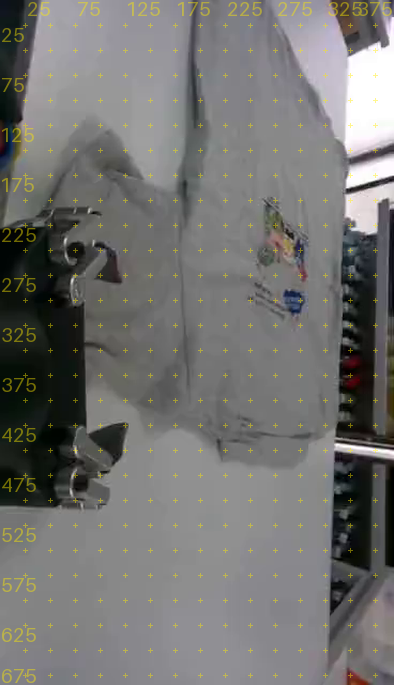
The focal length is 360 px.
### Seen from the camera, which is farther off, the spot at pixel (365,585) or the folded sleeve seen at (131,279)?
the spot at pixel (365,585)

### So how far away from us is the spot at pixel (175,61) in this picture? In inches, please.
13 inches

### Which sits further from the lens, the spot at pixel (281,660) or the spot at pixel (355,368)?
the spot at pixel (355,368)

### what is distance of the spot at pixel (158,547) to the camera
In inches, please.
12 inches

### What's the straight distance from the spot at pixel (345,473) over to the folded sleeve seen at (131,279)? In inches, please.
54 inches

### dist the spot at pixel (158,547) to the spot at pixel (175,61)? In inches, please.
17 inches

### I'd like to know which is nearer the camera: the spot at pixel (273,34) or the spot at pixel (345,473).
the spot at pixel (273,34)

